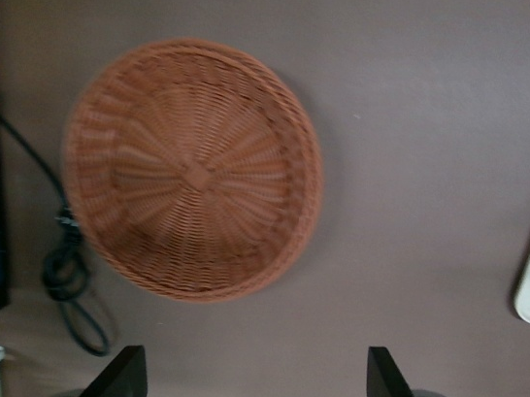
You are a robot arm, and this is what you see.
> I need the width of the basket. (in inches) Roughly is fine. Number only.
11
